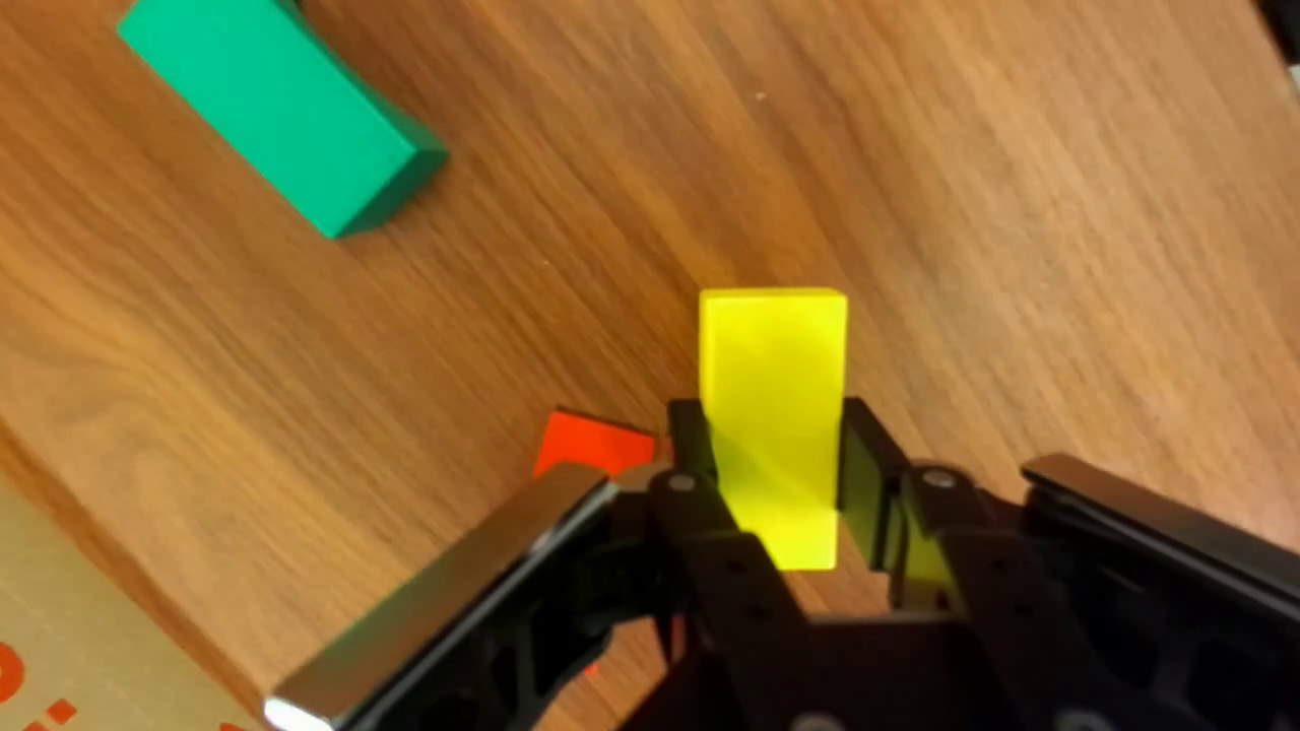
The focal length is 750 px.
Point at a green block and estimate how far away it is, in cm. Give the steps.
Pixel: (331, 143)
Edges: (232, 145), (325, 46)
Size in the image = sqrt((325 - 232)**2 + (145 - 46)**2) = 136 px
Real size ~ 3.0 cm
Distance from the camera = focal length * real size / size in the image = 750 * 3.0 / 136 = 16.5 cm
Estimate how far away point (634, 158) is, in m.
0.19
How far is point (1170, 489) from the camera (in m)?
0.22
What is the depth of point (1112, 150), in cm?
19.3
